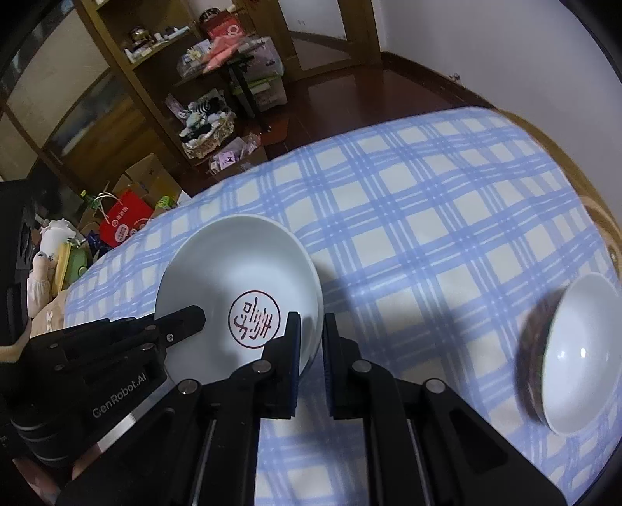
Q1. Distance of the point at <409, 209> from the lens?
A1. 19.6 cm

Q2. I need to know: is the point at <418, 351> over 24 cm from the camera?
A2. no

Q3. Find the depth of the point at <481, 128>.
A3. 21.8 cm

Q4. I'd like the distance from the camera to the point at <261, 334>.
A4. 15.5 cm

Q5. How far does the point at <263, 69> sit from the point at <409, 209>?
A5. 126.5 cm

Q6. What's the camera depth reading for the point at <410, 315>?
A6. 16.0 cm

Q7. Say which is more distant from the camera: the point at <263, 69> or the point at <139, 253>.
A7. the point at <263, 69>

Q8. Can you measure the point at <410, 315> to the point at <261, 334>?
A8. 10.7 cm

